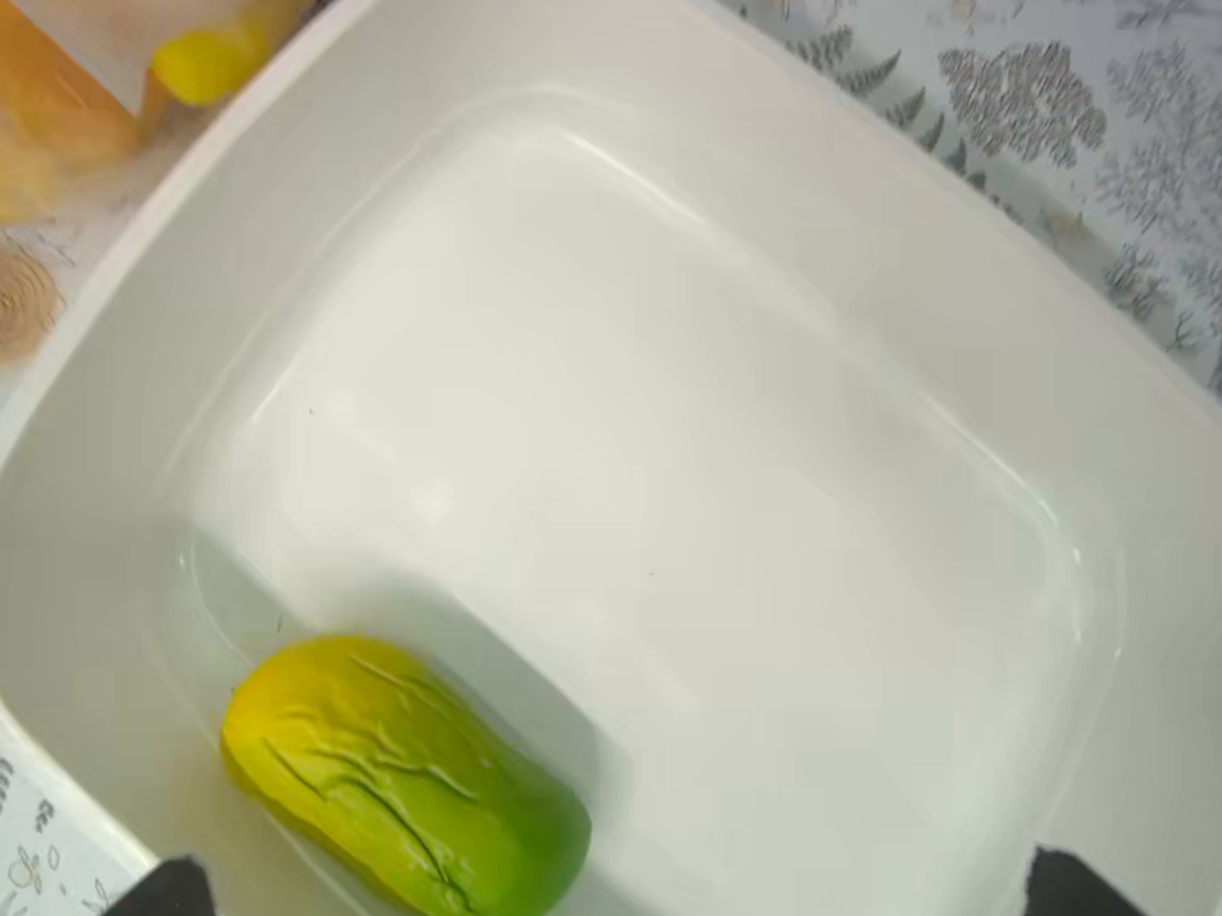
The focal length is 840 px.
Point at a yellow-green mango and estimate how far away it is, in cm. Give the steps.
Pixel: (410, 783)
Opposite edges: (258, 664), (556, 905)
Span in pixels = sqrt((556 - 258)**2 + (905 - 664)**2) = 383 px
Physical span ~ 11.7 cm
Depth = focal length * physical span / span in pixels = 840 * 11.7 / 383 = 25.7 cm
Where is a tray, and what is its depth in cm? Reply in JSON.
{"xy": [695, 419], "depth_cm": 32.7}
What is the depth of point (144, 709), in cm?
26.2
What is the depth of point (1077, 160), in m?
0.361
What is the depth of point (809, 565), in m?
0.324
